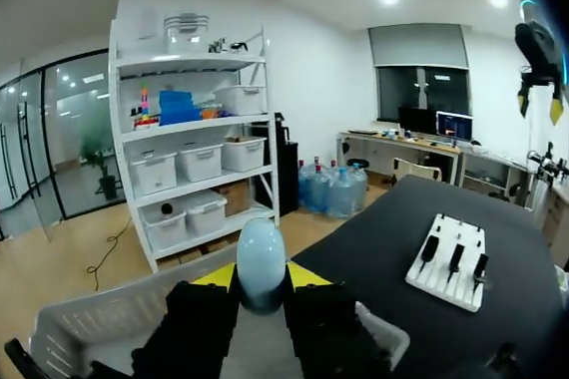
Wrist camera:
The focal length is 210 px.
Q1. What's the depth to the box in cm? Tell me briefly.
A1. 17.4 centimeters.

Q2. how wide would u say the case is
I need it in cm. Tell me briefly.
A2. About 2.5 centimeters.

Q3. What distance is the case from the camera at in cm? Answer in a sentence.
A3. It's 9.5 centimeters away.

